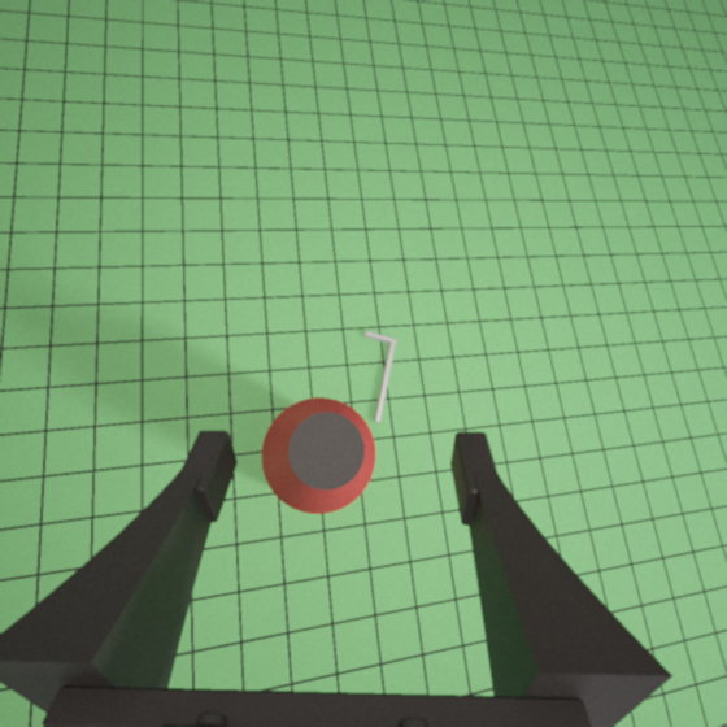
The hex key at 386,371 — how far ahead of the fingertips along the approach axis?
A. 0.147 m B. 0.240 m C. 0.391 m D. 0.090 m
A. 0.147 m

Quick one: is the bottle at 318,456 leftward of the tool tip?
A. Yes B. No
A. Yes

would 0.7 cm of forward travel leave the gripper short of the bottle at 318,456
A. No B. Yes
B. Yes

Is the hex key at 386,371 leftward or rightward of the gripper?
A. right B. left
A. right

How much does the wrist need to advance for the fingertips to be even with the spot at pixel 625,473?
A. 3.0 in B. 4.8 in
B. 4.8 in

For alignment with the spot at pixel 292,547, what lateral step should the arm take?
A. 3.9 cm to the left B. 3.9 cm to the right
A. 3.9 cm to the left

